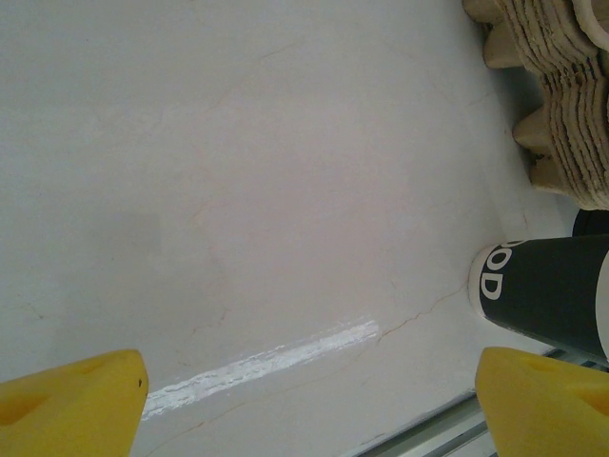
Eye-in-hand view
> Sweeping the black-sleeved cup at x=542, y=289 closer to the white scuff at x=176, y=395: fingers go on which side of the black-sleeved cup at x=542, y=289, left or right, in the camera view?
Right
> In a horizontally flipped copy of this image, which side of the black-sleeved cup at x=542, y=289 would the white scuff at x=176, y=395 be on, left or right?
Right
